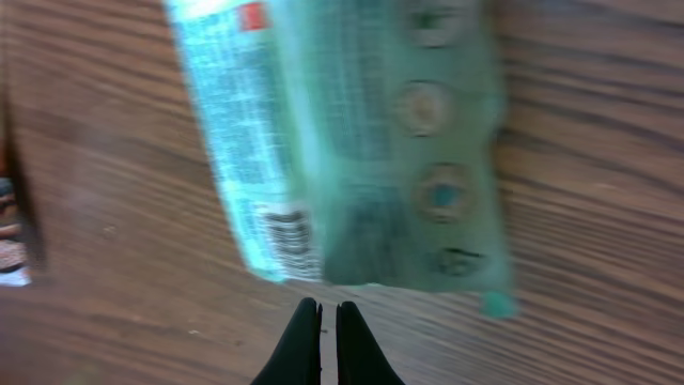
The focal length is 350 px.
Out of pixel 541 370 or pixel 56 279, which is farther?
pixel 56 279

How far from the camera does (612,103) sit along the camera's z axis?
0.265ft

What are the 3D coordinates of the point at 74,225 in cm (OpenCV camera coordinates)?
(-11.8, 1.5, 15.3)

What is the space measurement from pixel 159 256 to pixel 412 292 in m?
0.105

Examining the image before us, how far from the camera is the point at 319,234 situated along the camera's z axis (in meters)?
0.093

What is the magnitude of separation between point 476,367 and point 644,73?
0.101 metres

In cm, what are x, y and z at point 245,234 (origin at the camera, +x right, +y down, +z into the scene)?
(-2.7, 1.3, 10.0)

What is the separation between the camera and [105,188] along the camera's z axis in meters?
0.139

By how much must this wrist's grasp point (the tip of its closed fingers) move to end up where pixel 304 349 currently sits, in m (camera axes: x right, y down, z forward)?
(-0.006, -0.005, -0.029)

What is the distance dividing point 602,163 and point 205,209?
0.124m

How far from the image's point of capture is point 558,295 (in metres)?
0.103

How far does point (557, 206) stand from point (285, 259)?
7.6 centimetres

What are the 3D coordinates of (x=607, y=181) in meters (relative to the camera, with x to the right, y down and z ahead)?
(0.068, -0.002, 0.088)

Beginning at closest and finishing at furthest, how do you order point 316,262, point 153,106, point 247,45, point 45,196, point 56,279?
point 247,45 < point 316,262 < point 153,106 < point 45,196 < point 56,279

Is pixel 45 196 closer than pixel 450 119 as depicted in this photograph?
No

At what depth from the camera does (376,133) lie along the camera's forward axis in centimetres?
8.1

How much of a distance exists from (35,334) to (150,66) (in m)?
0.195

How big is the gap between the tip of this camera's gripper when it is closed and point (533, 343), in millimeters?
67

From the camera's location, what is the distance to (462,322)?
0.381ft

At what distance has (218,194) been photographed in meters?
0.124

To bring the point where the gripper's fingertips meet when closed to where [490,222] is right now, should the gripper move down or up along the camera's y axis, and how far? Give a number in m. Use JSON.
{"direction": "up", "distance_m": 0.026}

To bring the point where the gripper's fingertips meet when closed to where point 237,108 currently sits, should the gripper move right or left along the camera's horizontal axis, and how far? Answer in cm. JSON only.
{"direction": "left", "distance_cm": 2.3}

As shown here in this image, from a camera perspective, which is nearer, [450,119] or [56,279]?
[450,119]

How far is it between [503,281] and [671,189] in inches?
1.85

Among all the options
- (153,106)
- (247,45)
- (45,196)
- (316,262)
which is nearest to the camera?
(247,45)

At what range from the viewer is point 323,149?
0.083 m

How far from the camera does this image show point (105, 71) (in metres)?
0.117
